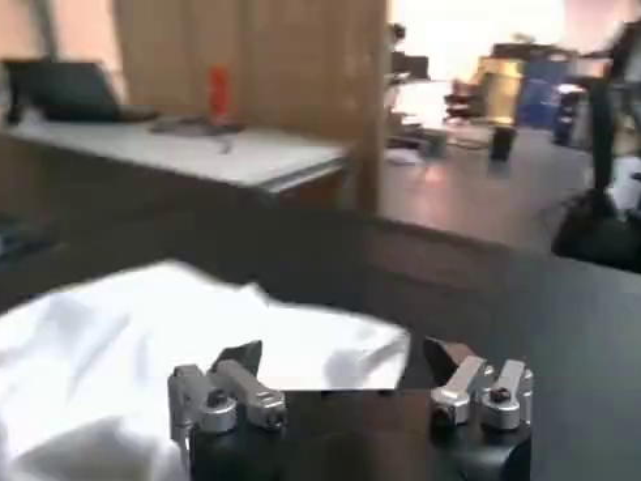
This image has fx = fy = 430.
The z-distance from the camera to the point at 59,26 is 308.8 centimeters.
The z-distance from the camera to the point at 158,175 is 89.8 centimeters.
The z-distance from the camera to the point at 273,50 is 157.1 centimeters.
